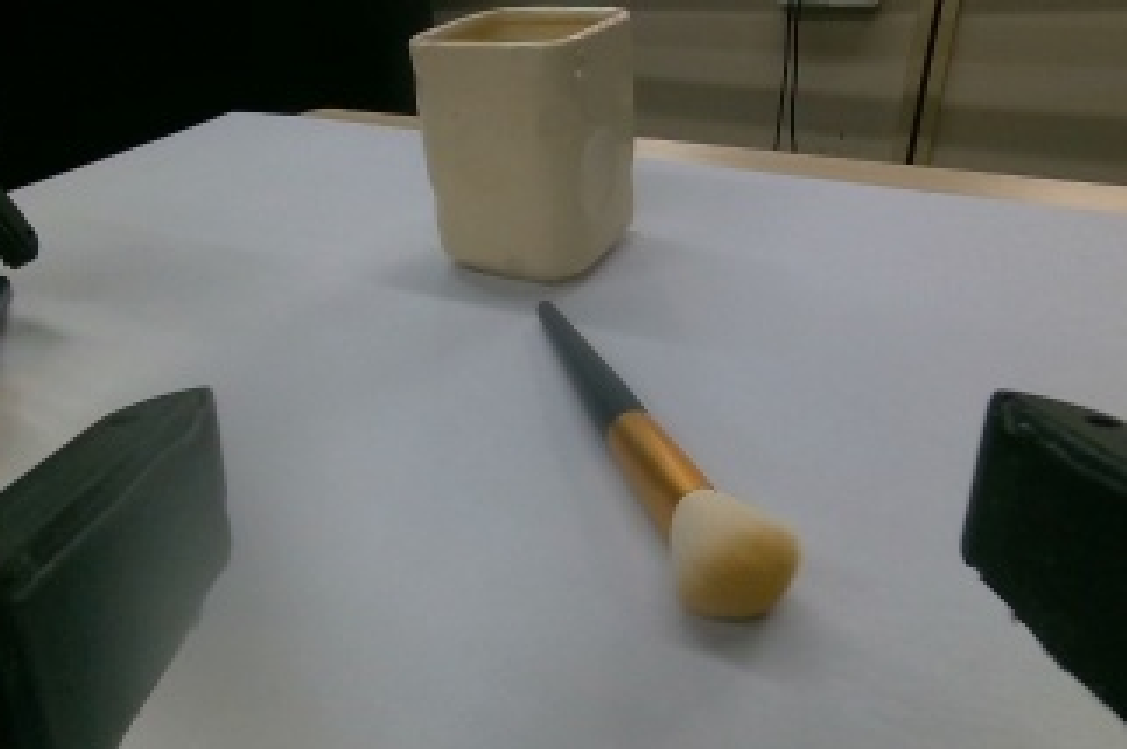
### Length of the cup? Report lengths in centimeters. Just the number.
13.4

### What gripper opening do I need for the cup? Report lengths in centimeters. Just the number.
9.5

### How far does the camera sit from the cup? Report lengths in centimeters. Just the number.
30.0

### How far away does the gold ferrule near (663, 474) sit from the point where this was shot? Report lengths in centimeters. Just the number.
22.0

